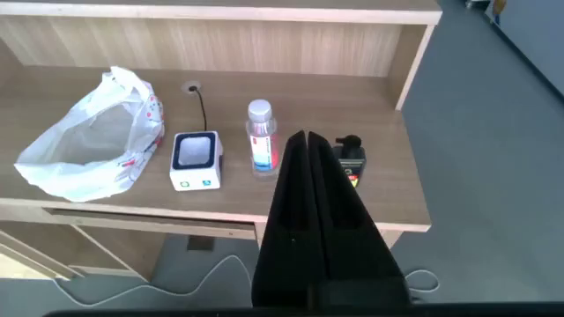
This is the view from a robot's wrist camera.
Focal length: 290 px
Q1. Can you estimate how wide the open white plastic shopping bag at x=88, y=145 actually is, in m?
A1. 0.307

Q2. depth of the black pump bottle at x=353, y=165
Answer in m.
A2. 0.556

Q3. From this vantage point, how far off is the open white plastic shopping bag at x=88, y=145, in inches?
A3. 26.8

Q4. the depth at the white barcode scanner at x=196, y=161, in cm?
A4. 58.9

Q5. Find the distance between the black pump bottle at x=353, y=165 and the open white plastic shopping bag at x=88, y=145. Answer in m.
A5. 0.614

